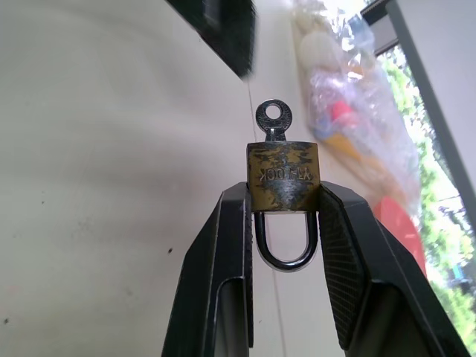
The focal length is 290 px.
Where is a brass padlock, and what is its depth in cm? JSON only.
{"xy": [283, 167], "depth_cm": 9.6}
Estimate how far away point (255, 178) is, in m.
0.095
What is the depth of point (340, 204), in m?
0.076
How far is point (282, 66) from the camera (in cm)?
43.0
